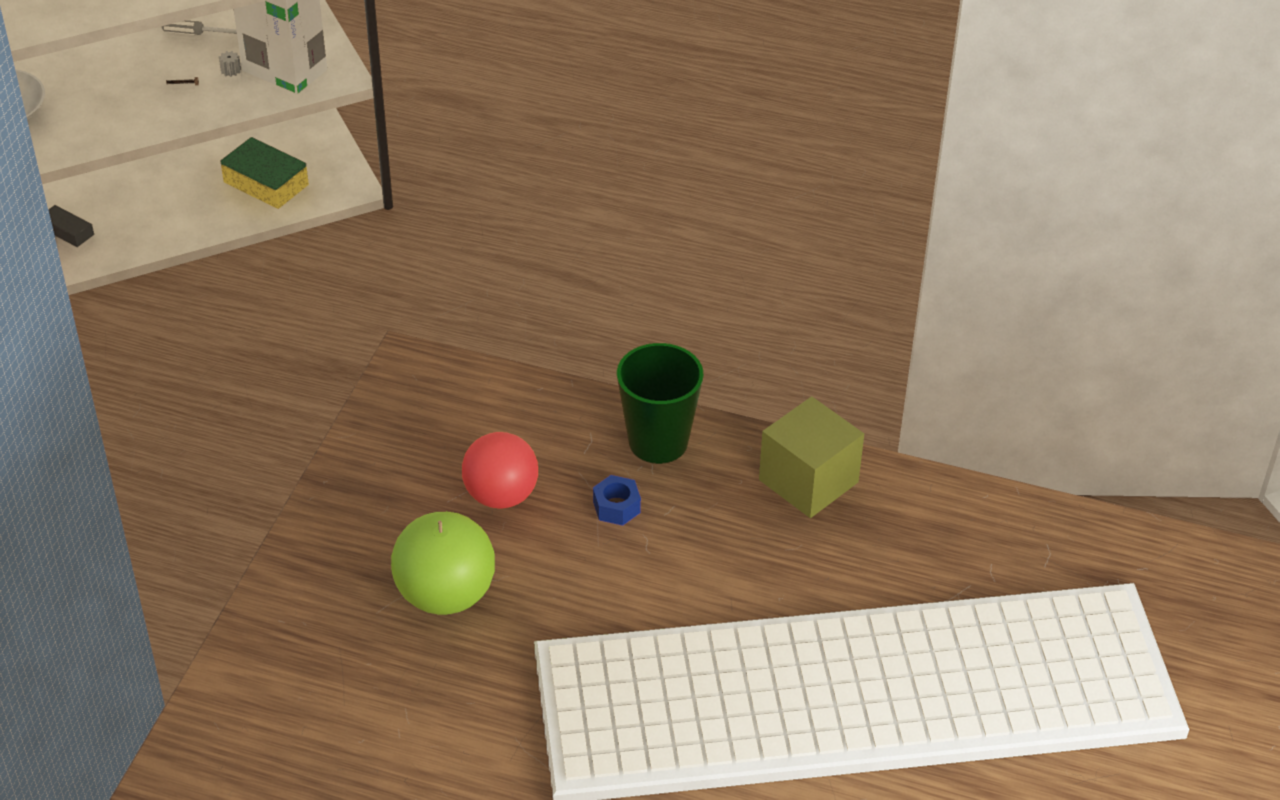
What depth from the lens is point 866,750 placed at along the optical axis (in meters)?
1.478

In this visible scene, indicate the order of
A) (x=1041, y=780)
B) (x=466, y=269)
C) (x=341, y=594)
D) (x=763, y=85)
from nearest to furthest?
1. (x=1041, y=780)
2. (x=341, y=594)
3. (x=466, y=269)
4. (x=763, y=85)

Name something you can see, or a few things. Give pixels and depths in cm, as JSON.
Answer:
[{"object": "ball", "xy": [499, 470], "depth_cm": 160.6}, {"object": "nut", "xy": [616, 491], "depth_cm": 165.0}]

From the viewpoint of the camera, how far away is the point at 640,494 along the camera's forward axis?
1.658 metres

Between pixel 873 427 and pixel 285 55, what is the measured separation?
0.893m

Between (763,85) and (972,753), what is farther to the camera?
(763,85)

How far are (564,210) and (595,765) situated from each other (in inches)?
64.86

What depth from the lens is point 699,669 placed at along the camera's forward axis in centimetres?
152.1

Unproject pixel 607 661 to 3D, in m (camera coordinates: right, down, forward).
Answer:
(-0.023, 0.182, 1.528)

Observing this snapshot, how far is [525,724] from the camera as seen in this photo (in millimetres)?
1507

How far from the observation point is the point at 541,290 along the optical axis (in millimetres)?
2915

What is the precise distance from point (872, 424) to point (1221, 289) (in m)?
0.501

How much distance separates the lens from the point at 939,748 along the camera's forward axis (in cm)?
148.0

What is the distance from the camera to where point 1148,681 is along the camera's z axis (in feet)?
4.980

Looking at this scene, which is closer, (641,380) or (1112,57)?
(641,380)

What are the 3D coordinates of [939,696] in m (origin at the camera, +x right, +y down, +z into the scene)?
(0.205, 0.203, 1.507)

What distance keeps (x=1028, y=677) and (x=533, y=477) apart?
15.21 inches

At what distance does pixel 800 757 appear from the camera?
147.3 centimetres
